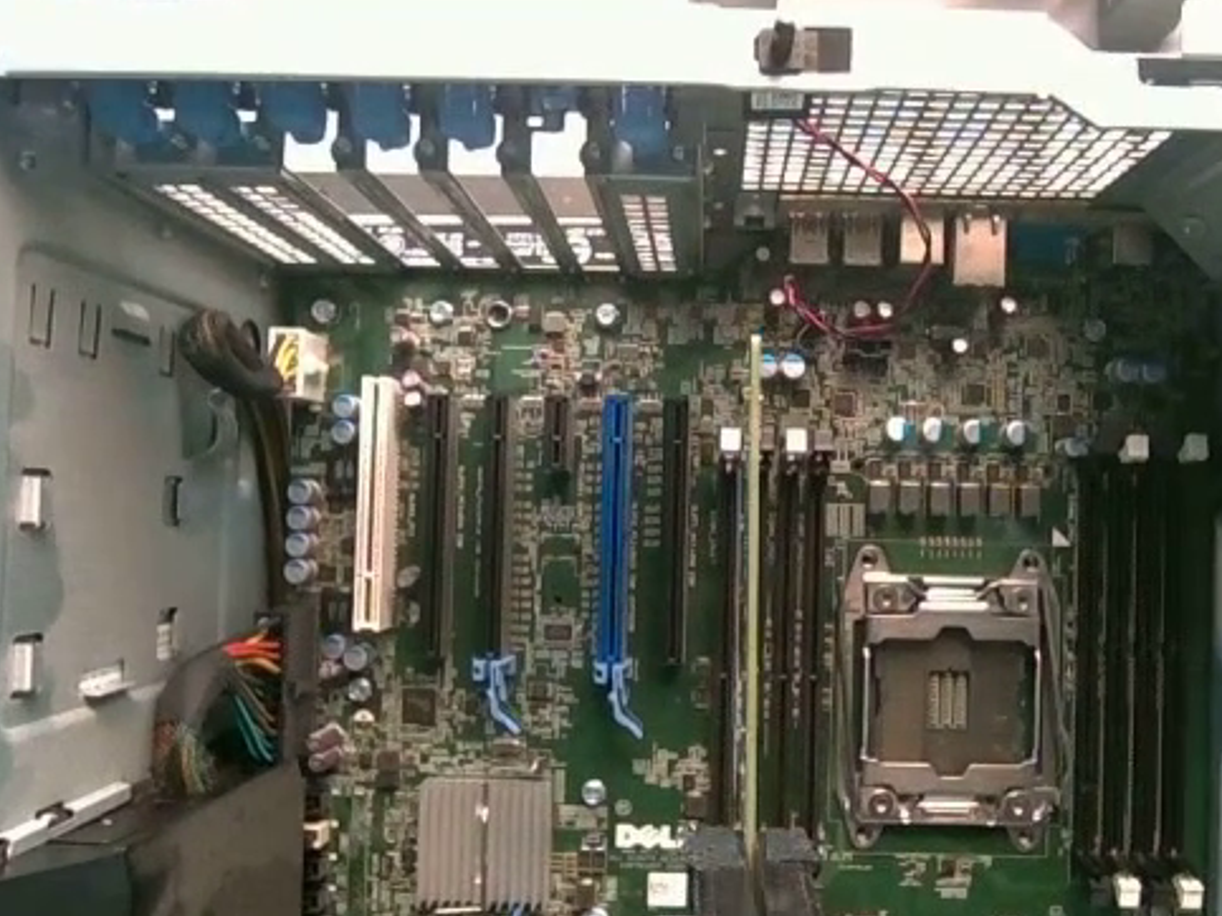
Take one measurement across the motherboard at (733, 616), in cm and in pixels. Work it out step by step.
Actual size ≈ 30.6 cm
Opposite edges: (325, 618), (1208, 615)
Size in the image = √((1208 − 325)² + (618 − 615)²) = 883 px
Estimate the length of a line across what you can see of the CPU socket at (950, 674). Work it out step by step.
Actual size ≈ 8.3 cm
Opposite edges: (948, 822), (952, 577)
Size in the image = √((952 − 948)² + (822 − 577)²) = 245 px
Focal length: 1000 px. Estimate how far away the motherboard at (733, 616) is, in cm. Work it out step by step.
Depth = focal length × actual size / size in the image = 1000 × 30.6 / 883 = 34.7 cm
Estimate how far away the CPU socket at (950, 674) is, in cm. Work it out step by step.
Depth = focal length × actual size / size in the image = 1000 × 8.3 / 245 = 33.9 cm
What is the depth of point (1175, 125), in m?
0.215
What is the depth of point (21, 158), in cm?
22.1
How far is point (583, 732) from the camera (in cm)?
34.5
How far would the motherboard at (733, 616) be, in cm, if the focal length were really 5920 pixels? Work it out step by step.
Depth = focal length × actual size / size in the image = 5920 × 30.6 / 883 = 205.2 cm
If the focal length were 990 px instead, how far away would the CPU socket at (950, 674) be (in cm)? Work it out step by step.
Depth = focal length × actual size / size in the image = 990 × 8.3 / 245 = 33.5 cm
